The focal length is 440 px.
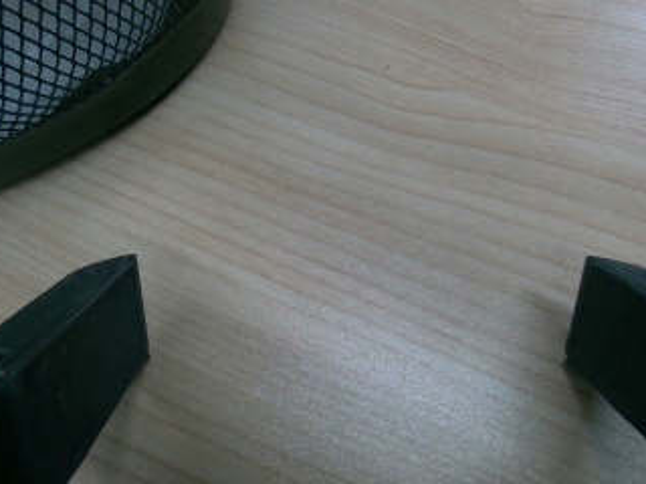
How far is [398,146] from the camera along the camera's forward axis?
5.10 inches

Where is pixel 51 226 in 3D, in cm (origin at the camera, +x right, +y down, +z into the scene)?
(-7.5, -0.4, 11.9)

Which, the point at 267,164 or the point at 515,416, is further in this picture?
the point at 267,164

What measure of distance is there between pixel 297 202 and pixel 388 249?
28mm

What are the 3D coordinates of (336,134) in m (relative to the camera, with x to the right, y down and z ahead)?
(0.004, -0.032, 0.132)

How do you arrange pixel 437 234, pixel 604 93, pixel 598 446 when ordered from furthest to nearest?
pixel 604 93 > pixel 437 234 > pixel 598 446

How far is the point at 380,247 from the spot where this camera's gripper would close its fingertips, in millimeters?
10

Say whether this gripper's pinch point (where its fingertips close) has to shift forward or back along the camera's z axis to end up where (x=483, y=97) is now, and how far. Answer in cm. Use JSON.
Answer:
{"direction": "forward", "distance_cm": 2.5}

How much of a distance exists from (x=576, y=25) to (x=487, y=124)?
0.191 feet

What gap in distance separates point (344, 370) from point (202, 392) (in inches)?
1.28

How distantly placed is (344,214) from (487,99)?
0.201 ft

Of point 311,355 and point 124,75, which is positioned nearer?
point 311,355

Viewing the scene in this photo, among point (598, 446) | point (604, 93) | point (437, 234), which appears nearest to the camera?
point (598, 446)

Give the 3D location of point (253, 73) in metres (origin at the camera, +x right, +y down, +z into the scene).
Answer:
(-0.023, -0.055, 0.143)

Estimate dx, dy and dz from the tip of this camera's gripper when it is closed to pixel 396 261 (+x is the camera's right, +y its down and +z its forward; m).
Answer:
(0.012, -0.002, 0.001)

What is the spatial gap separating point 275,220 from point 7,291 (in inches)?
2.80

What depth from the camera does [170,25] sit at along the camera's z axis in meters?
0.13

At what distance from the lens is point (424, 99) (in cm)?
13.7

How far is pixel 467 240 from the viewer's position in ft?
0.38

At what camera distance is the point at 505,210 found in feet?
0.39

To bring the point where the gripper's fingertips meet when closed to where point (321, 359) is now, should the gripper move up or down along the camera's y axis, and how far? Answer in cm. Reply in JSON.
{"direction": "down", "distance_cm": 2.1}

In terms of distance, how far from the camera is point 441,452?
0.305 feet

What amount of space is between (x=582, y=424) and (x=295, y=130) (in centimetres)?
10.5

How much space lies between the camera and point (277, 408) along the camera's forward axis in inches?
3.83

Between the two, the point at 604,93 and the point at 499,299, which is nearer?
the point at 499,299

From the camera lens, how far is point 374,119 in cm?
13.4

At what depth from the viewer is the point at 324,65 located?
144 mm
